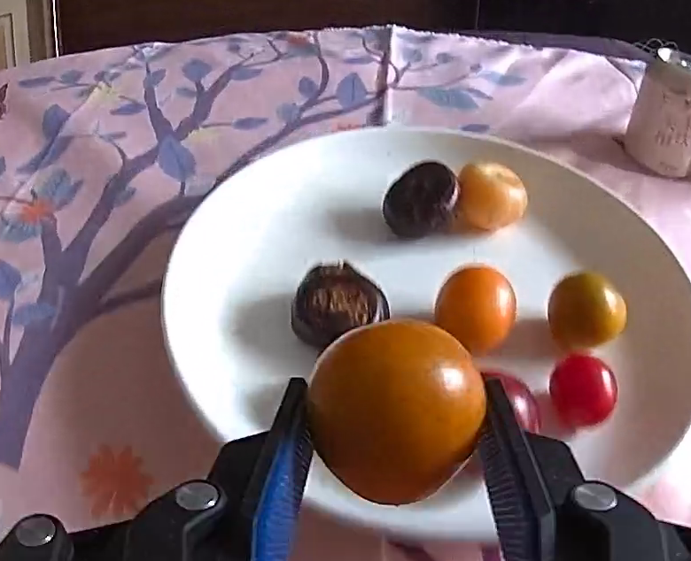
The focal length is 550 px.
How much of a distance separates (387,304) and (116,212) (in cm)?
18.3

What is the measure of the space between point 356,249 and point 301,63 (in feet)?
0.798

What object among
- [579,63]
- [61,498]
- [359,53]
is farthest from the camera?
[579,63]

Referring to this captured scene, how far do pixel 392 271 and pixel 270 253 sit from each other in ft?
0.209

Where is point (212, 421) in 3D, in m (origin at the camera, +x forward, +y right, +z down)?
(0.180, -0.046, 0.048)

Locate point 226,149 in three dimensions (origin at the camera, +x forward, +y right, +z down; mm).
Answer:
(371, -85, -91)

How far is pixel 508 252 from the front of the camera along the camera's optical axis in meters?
0.293

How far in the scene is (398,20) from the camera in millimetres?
1036

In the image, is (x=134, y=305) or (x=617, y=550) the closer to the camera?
(x=617, y=550)

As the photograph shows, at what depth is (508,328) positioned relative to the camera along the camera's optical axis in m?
0.229

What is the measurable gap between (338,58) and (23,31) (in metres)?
0.804

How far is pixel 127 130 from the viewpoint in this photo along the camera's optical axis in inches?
14.97

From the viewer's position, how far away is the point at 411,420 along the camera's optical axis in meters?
0.099

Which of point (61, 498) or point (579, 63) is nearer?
point (61, 498)

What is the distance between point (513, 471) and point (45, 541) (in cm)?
7.7

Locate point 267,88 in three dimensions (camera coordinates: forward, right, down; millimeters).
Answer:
(427, -66, -157)

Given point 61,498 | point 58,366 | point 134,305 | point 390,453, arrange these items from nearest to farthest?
point 390,453
point 61,498
point 58,366
point 134,305

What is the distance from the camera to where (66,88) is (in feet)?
1.392

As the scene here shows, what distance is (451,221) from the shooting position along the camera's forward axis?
307 mm

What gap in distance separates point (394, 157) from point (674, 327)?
0.191 meters

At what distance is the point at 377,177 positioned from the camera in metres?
0.323

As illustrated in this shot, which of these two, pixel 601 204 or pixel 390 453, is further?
pixel 601 204

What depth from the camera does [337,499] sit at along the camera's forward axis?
6.43 inches
